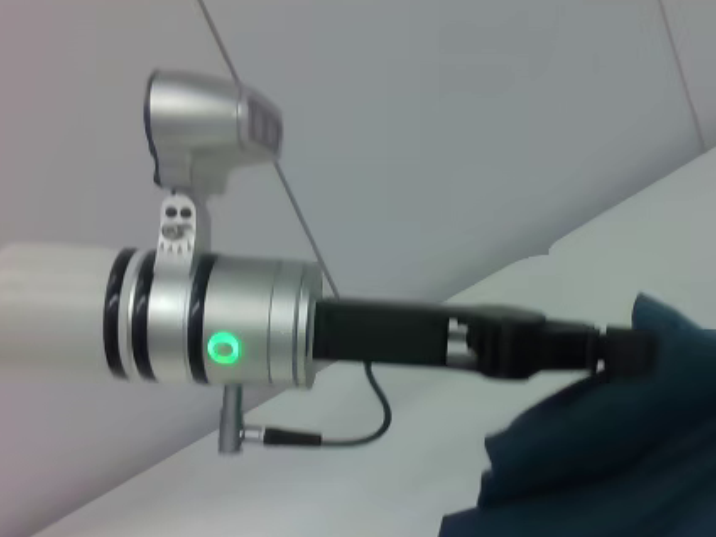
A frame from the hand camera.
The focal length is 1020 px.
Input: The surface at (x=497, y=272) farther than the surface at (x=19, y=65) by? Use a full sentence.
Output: From the viewpoint, the surface at (x=497, y=272) is farther than the surface at (x=19, y=65) by approximately 13.5 cm.
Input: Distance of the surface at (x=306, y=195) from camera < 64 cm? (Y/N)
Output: N
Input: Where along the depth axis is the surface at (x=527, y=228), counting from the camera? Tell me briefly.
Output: The surface at (x=527, y=228) sits 93.8 cm from the camera.
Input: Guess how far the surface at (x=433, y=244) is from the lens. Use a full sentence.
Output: The z-distance from the camera to the surface at (x=433, y=244) is 91.0 cm.
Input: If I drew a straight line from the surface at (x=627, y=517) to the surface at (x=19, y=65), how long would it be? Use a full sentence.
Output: The Euclidean distance from the surface at (x=627, y=517) to the surface at (x=19, y=65) measures 54.7 cm.
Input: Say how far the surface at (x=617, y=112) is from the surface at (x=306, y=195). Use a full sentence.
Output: The distance of the surface at (x=617, y=112) from the surface at (x=306, y=195) is about 30.8 cm.
